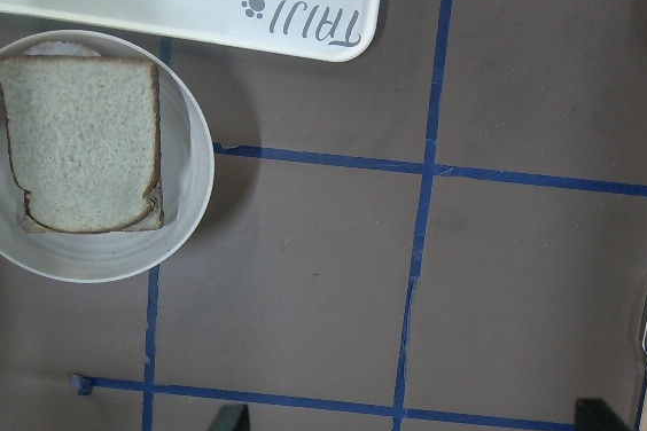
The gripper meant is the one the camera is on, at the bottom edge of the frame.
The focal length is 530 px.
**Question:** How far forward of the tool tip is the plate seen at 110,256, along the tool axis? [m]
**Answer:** 0.327

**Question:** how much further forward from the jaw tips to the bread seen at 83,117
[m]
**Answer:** 0.282

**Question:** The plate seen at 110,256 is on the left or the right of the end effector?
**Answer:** left

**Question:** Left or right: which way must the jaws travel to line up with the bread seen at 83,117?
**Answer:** left

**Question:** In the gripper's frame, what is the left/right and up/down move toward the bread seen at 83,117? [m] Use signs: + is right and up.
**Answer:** -0.245, 0.117

